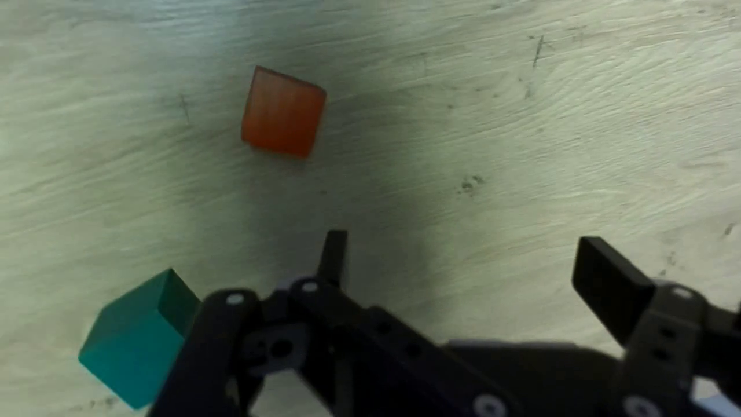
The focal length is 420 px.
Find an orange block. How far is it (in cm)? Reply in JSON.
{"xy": [284, 108], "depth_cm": 22.2}
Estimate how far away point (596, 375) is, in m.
0.087
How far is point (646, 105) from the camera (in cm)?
33.5
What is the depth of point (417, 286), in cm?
34.1
